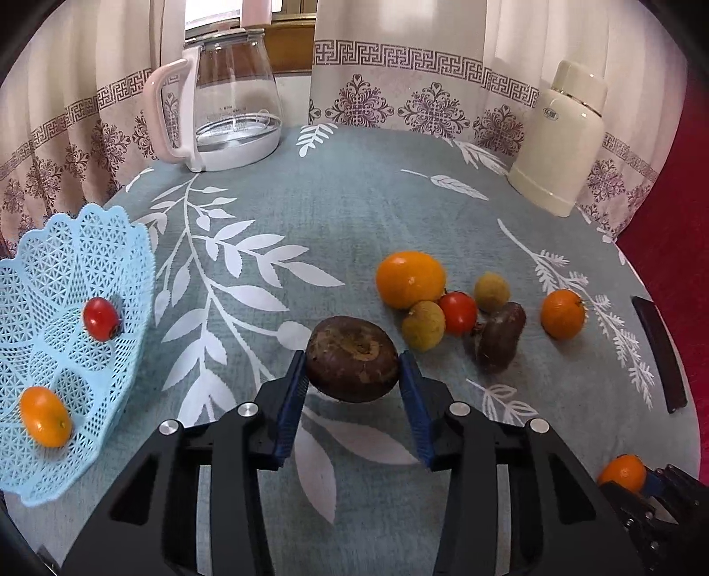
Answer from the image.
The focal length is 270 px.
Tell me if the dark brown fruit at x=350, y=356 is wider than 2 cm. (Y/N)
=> Y
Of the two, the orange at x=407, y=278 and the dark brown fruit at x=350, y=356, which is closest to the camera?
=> The nearer one is the dark brown fruit.
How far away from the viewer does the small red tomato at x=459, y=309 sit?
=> It's 15.5 cm away.
